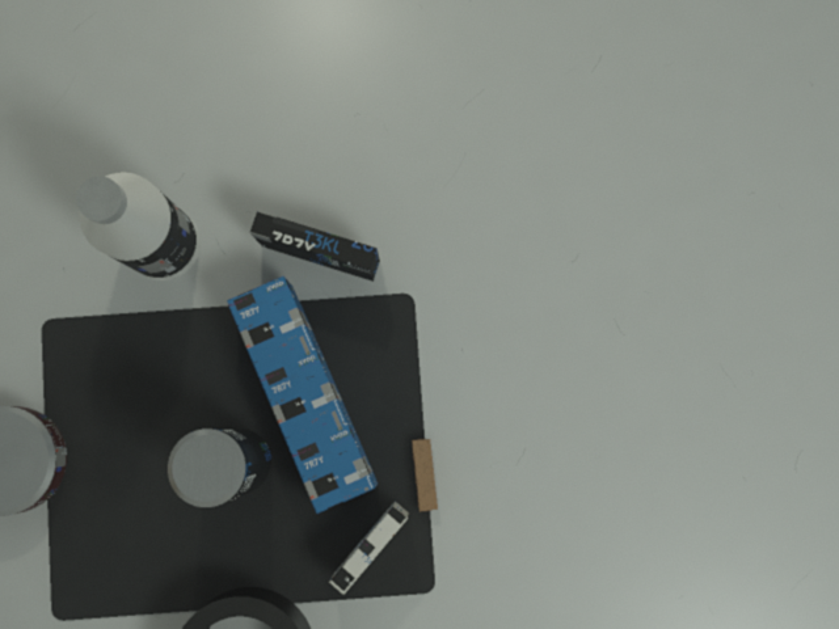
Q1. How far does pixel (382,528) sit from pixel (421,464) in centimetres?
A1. 7.0 cm

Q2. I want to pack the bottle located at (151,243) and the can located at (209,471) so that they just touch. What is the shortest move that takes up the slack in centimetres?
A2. 13.2 cm

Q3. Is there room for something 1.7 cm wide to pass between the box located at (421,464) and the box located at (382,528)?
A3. no

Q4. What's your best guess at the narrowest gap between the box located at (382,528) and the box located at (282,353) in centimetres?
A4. 2.0 cm

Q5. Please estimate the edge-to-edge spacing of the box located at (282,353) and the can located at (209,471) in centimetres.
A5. 2.2 cm

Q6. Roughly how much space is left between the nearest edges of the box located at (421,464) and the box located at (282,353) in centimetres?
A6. 3.1 cm

